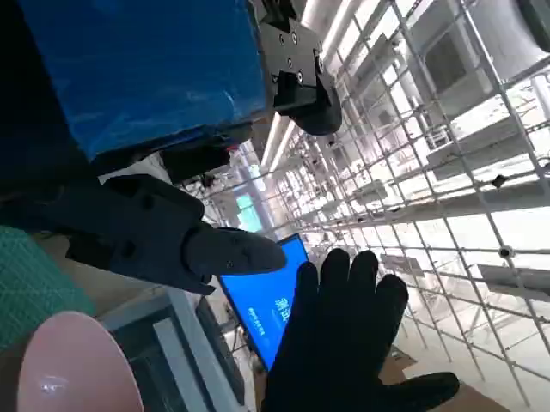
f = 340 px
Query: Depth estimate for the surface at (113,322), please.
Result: The surface at (113,322) sits about 105.1 cm away.
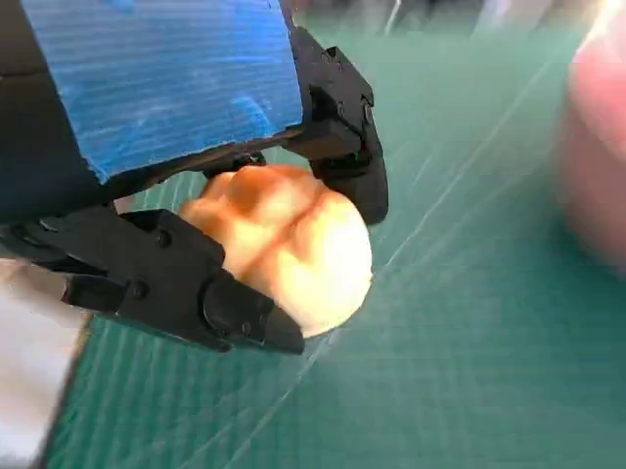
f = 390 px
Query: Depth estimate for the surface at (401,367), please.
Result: The surface at (401,367) sits about 19.6 cm away.
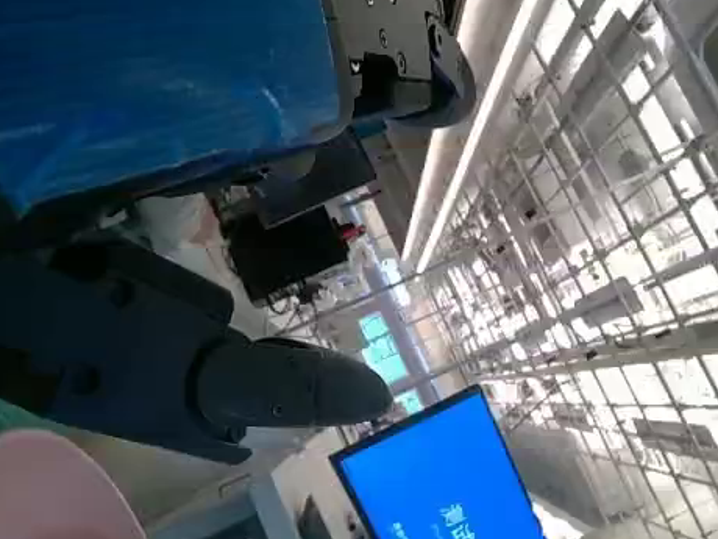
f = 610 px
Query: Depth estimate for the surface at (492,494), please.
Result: The surface at (492,494) sits about 119.7 cm away.
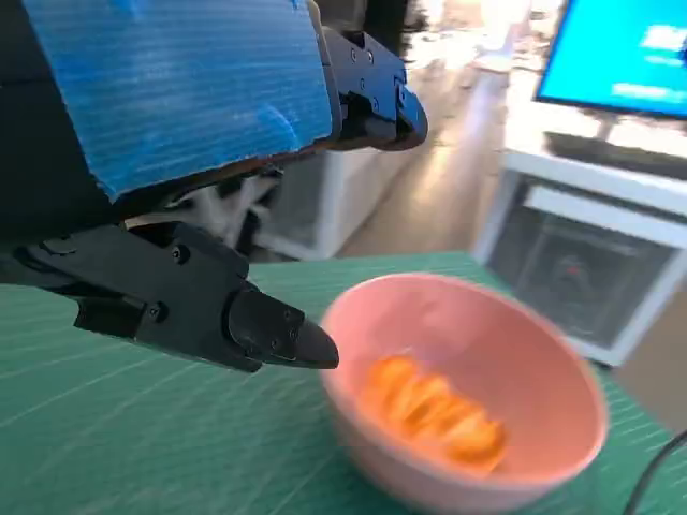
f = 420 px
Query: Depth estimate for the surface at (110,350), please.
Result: The surface at (110,350) sits about 37.1 cm away.
